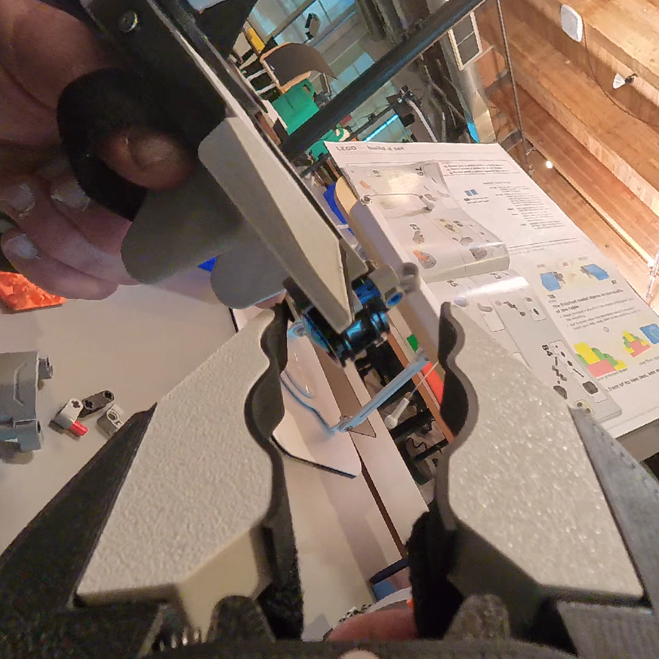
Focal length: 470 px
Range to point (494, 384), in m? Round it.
~0.10 m.
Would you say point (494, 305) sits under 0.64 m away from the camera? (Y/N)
Y.
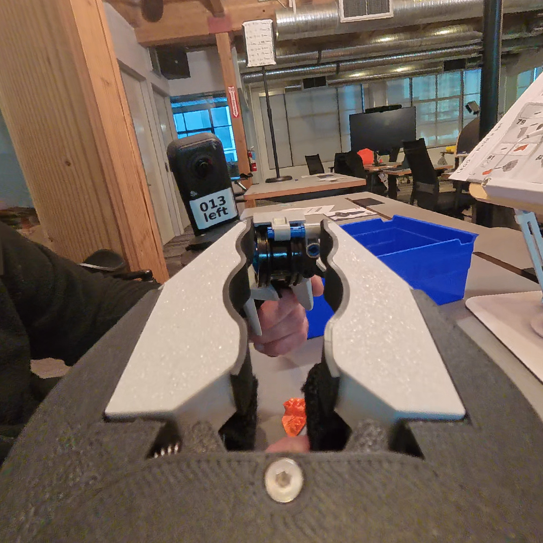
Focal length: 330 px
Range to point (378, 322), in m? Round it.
~0.08 m.
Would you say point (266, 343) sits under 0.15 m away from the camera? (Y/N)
N.
